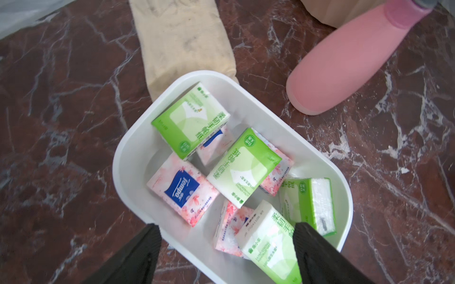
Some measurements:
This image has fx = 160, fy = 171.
1. Give me the depth of the green-and-white pack located at (x=196, y=116). Measure in inches. Digits only.
7.0
2. Give me the depth of the white storage box. Measure in inches. Digits only.
7.7
3. Give me the depth of the green pack located at (x=305, y=194). Measure in inches. Digits only.
6.7
4. Is the green-and-white pack located at (x=196, y=116) more than 4 in wide, edge to edge? Reply YES or NO.
NO.
